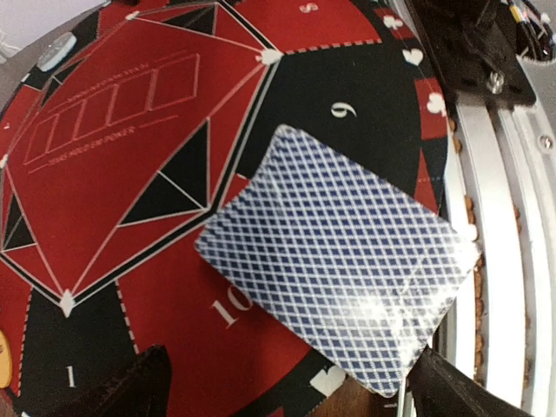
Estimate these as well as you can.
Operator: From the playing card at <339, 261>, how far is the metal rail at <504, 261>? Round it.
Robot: A string stretched from the playing card at <339, 261> to the metal rail at <504, 261> would measure 9cm.
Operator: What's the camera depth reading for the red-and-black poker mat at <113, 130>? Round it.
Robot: From the lens, the red-and-black poker mat at <113, 130> is about 17cm away.
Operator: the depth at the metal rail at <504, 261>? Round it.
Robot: The range from the camera to the metal rail at <504, 261> is 11cm.
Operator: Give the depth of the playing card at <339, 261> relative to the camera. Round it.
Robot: The z-distance from the camera to the playing card at <339, 261> is 10cm.
